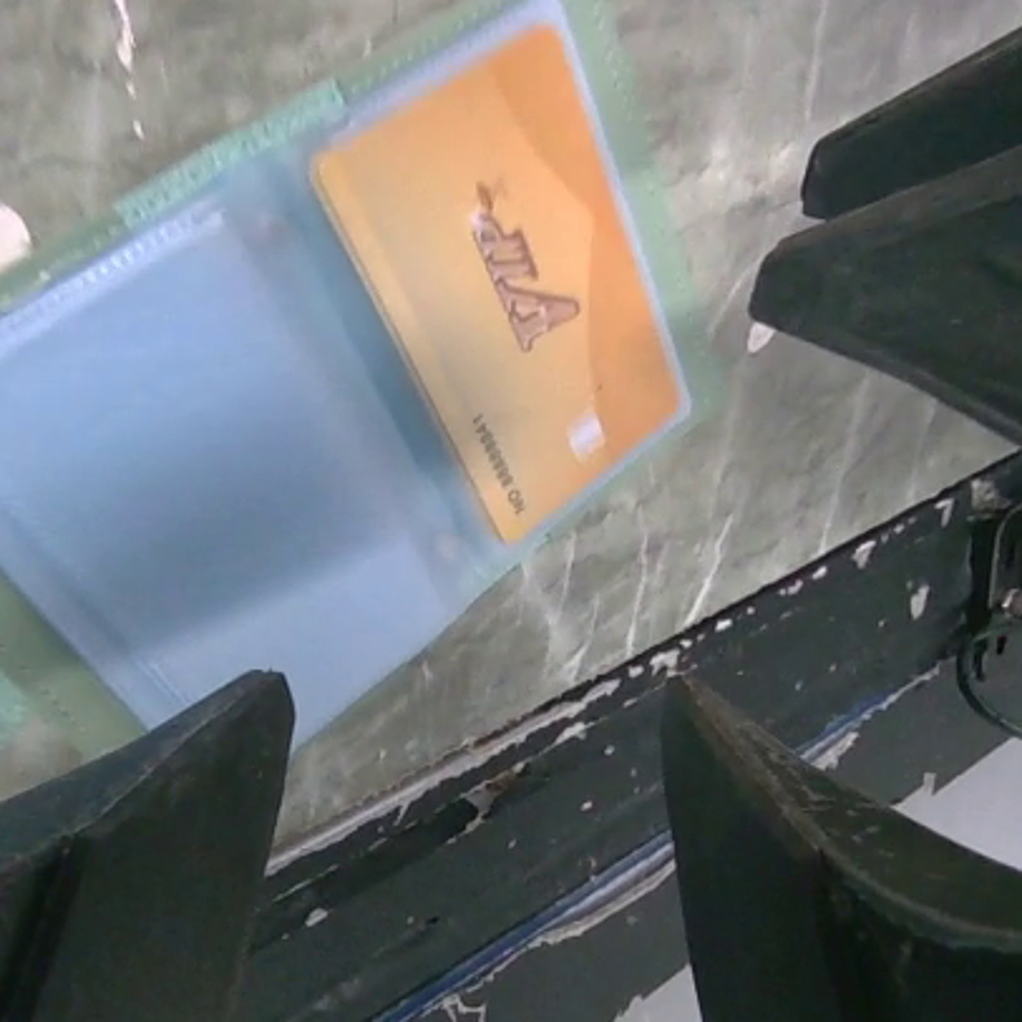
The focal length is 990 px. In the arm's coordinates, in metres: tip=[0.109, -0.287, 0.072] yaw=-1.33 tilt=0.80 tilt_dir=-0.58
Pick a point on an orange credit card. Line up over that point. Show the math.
Orange credit card: pixel (471, 202)
Where the gripper would land: (346, 596)
Error right in the image ≈ 0.029 m
Error up in the image ≈ 0.072 m
Image right, in the arm's axes = (cos(yaw), sin(yaw)) = (cos(-1.33), sin(-1.33)) = (0.238, -0.971)
Image up, in the arm's axes = (-sin(yaw), cos(yaw)) = (0.971, 0.238)
Move = error right × image right + error up × image up = 0.029 × (0.238, -0.971) + 0.072 × (0.971, 0.238) = (0.077, -0.011) m
Target = tip + move = (0.109, -0.287) + (0.077, -0.011) = (0.186, -0.298) m
Distance to move = √(0.077² + (-0.011)²) = 0.078 m
Lined up to begin with (within 0.02 m)? 0.078 ≥ 0.02, so no
